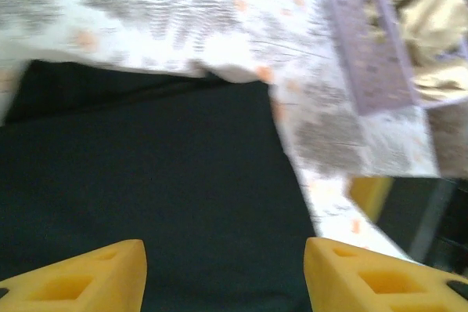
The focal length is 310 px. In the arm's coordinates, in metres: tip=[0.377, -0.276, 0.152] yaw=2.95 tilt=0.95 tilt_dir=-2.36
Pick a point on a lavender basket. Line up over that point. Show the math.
Lavender basket: pixel (374, 46)
Spot straight below the gripper: (101, 242)
Offset right in the image ≈ 0.308 m
Offset up in the image ≈ 0.233 m
Image right, in the arm's axes = (cos(yaw), sin(yaw)) = (cos(2.95), sin(2.95)) = (-0.982, 0.190)
Image up, in the arm's axes = (-sin(yaw), cos(yaw)) = (-0.190, -0.982)
Move = offset right * image right + offset up * image up = 0.308 * (-0.982, 0.190) + 0.233 * (-0.190, -0.982) = (-0.347, -0.170) m
Target = tip + move = (0.377, -0.276) + (-0.347, -0.170) = (0.030, -0.446) m
Length of the move = sqrt((-0.347)^2 + (-0.170)^2) = 0.386 m
Lined up already (within 0.02 m)? 0.386 >= 0.02, so no
